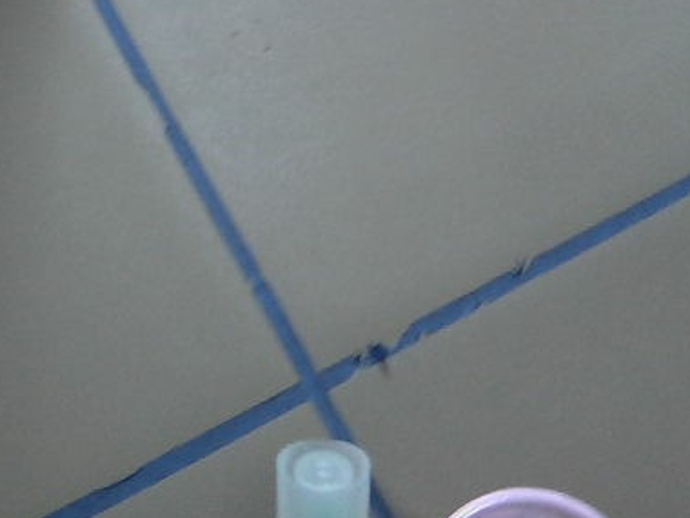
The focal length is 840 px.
> Which is nearer to the camera, would you say: the spot at pixel (x=612, y=349) or the spot at pixel (x=601, y=88)?
The spot at pixel (x=612, y=349) is nearer.
> If I'm looking through this camera, how far away is the spot at pixel (x=322, y=340) (inches)?
The depth is 16.9 in.
> Calculate the distance from the spot at pixel (x=601, y=88) to the spot at pixel (x=672, y=69). (in inches)
roughly 2.1 in
> Say how far the spot at pixel (x=514, y=168) is from the spot at pixel (x=576, y=69). (in inches)
About 3.4 in, straight-line.
> What's the distance from my viewpoint to the spot at pixel (x=576, y=69) (inches)?
Around 20.8 in.
